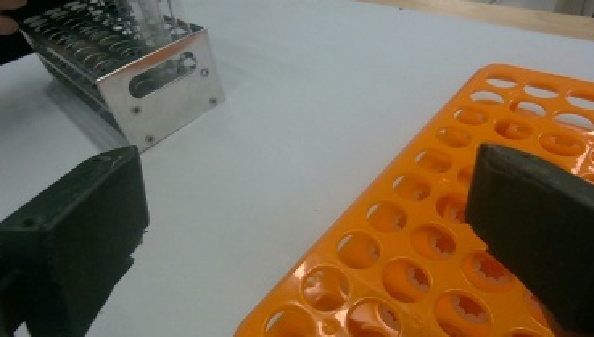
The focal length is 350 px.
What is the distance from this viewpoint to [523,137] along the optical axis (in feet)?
0.622

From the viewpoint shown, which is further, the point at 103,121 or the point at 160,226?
the point at 103,121

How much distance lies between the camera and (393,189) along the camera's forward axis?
0.575ft

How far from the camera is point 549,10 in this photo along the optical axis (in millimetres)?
1857

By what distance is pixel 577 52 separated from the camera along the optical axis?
0.324 m

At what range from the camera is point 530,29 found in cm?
40.3

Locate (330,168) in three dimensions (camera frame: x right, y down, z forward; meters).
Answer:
(0.025, 0.000, 0.259)

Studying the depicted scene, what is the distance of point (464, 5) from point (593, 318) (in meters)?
0.506

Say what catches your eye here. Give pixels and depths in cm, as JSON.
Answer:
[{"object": "orange rack", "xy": [438, 236], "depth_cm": 15.8}]

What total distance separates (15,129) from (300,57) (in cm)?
31.4

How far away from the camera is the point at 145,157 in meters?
0.295

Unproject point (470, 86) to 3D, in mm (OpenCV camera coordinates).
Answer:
(111, -52, 226)

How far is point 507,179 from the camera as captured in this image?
0.076 m

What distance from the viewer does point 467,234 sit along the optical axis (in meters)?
0.151

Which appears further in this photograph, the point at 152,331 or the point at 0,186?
the point at 0,186

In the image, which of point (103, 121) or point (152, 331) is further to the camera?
point (103, 121)

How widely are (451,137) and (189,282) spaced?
17.2 centimetres
